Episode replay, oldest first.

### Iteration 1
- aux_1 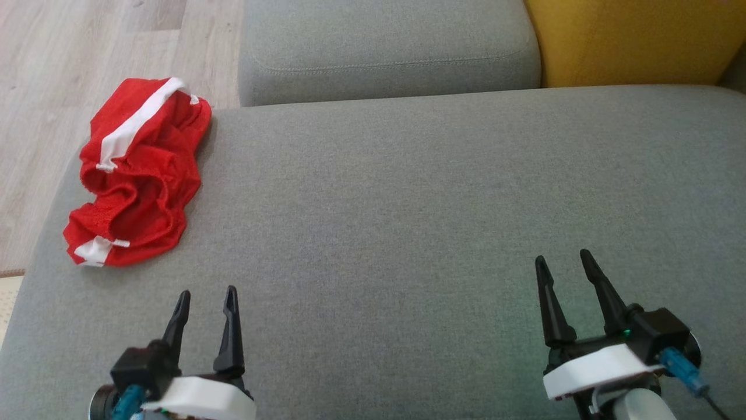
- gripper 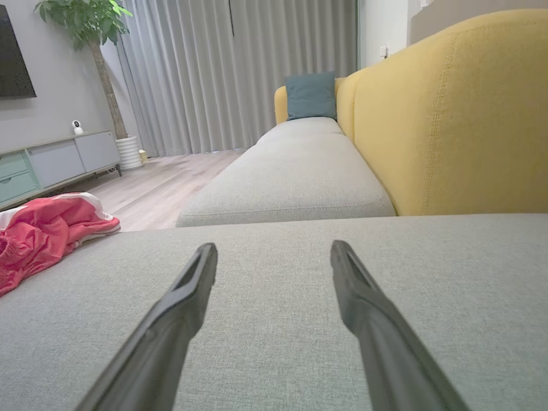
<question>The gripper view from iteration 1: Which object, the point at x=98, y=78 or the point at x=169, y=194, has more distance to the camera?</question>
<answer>the point at x=98, y=78</answer>

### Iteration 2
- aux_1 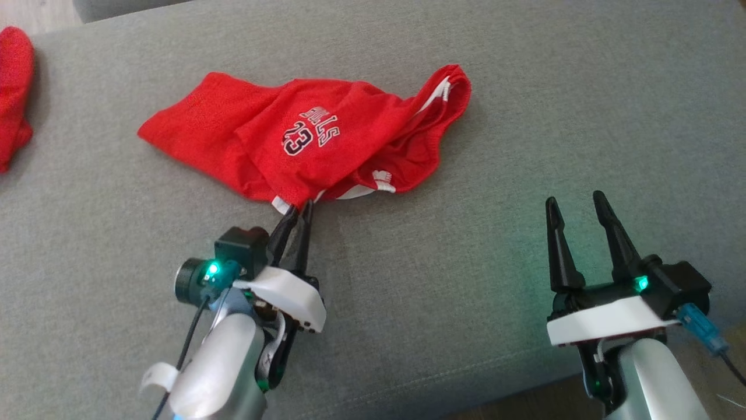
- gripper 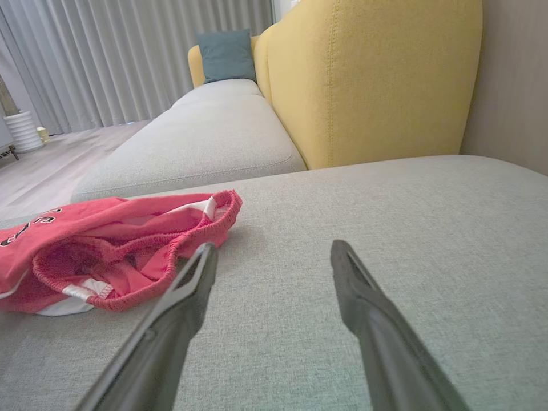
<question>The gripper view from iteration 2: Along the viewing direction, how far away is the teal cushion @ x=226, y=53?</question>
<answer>254.0 cm</answer>
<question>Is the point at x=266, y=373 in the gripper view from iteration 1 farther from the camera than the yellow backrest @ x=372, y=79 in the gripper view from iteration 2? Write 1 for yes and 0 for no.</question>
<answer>0</answer>

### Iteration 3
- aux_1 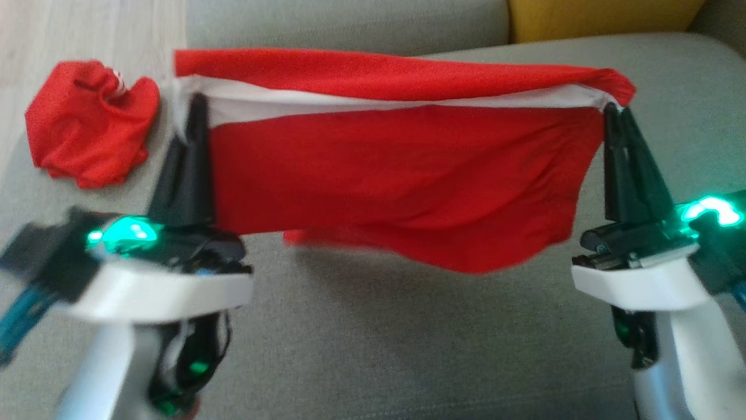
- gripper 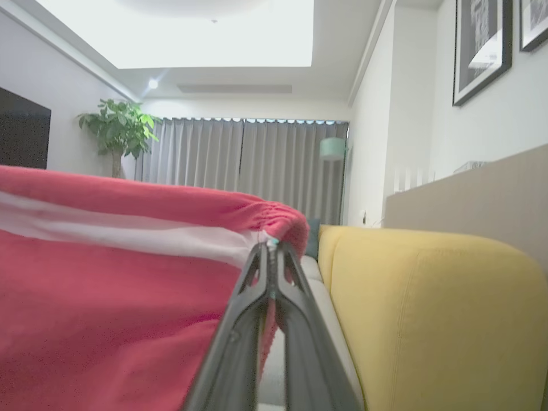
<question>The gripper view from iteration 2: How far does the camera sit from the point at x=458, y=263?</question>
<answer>22.4 cm</answer>
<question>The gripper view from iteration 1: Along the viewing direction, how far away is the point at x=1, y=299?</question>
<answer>35.4 cm</answer>
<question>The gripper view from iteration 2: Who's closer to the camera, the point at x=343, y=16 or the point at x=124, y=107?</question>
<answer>the point at x=343, y=16</answer>
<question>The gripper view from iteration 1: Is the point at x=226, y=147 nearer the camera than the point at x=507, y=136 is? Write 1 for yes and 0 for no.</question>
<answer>0</answer>
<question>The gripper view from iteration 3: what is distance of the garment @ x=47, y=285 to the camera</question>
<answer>12.6 cm</answer>
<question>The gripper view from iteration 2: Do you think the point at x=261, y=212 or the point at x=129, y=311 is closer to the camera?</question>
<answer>the point at x=129, y=311</answer>
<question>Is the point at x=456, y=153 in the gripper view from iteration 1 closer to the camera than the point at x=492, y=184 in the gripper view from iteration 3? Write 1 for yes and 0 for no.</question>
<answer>1</answer>
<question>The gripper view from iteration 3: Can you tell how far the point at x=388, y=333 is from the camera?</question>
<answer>55.2 cm</answer>
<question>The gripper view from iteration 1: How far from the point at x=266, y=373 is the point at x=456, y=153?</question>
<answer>51.6 cm</answer>
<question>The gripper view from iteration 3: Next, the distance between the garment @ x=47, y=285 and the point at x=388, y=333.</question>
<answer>58.8 cm</answer>
